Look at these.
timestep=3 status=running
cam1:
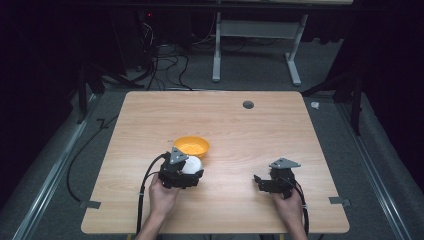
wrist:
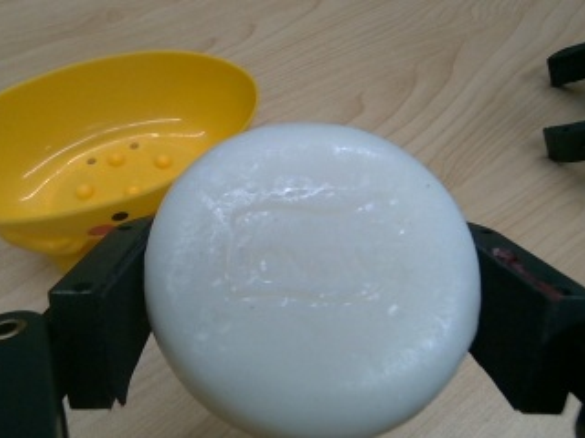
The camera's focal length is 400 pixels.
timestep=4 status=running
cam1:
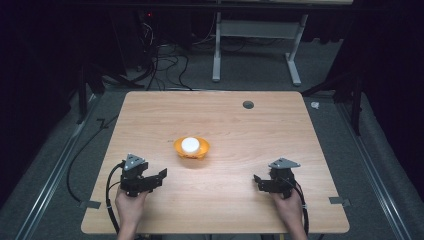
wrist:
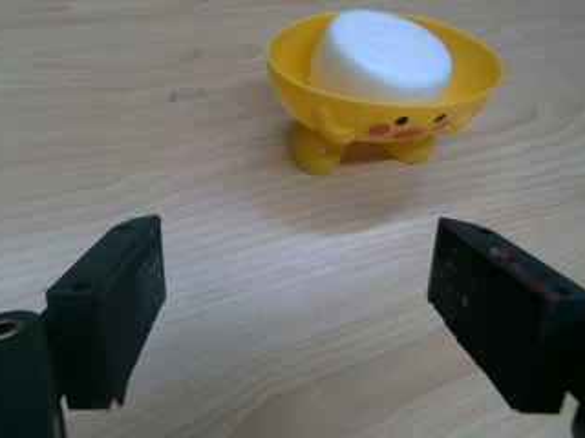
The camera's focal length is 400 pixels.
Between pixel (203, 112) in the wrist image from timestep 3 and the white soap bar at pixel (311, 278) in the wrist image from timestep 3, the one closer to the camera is the white soap bar at pixel (311, 278) in the wrist image from timestep 3.
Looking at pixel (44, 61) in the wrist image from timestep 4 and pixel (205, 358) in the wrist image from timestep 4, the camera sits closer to pixel (205, 358) in the wrist image from timestep 4.
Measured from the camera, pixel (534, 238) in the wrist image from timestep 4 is 0.23 m away.
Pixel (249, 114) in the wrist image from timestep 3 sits 0.16 m from the camera.
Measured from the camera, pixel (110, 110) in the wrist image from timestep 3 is 0.17 m away.
